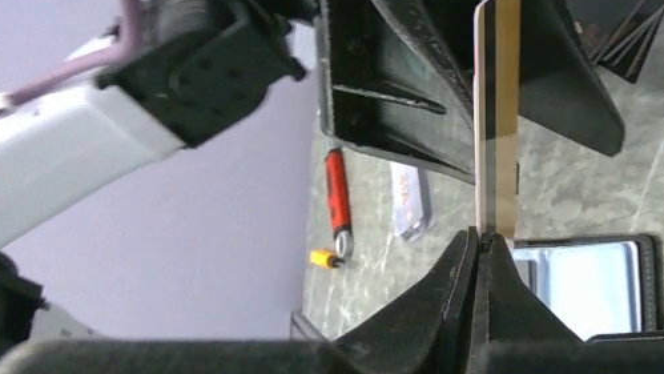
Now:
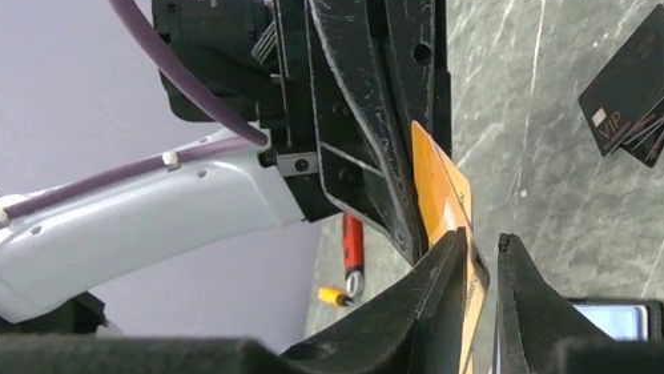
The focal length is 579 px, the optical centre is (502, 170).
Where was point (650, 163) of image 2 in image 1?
[632, 78]
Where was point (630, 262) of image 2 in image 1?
[616, 194]
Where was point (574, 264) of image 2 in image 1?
[557, 202]
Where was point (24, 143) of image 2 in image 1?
out of view
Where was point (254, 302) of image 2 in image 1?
[248, 270]
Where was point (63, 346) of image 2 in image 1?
on the gripper
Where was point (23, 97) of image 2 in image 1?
out of view
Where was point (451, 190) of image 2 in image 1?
moved
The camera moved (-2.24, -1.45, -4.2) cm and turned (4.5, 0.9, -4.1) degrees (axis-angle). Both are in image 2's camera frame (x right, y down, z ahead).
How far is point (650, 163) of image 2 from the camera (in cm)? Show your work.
In image 1: (632, 78)
Lens distortion: small
With the camera's turn undone = (632, 78) rotated by (-4.5, -0.9, 4.1) degrees = (626, 133)
Disparity in y = 133 - 163 = -30 px
Pixels from centre = 133 - 170 = -37 px
Depth = (focal length * move down - pixels from centre * move ahead) / disparity = (579 * (-1.45) - (-37) * (-4.2)) / (-30) = (-839.55 - 155.4) / (-30) = -994.95 / (-30) = 33.2 cm
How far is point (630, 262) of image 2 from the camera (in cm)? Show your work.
In image 1: (616, 194)
Lens distortion: small
With the camera's turn undone = (616, 194) rotated by (-4.5, -0.9, 4.1) degrees = (604, 247)
Disparity in x = 604 - 630 = -26 px
Pixels from centre = 604 - 502 = 102 px
Depth = (focal length * move right - pixels from centre * move ahead) / disparity = (579 * (-2.24) - 102 * (-4.2)) / (-26) = (-1296.96 - (-428.4)) / (-26) = -868.56 / (-26) = 33.4 cm
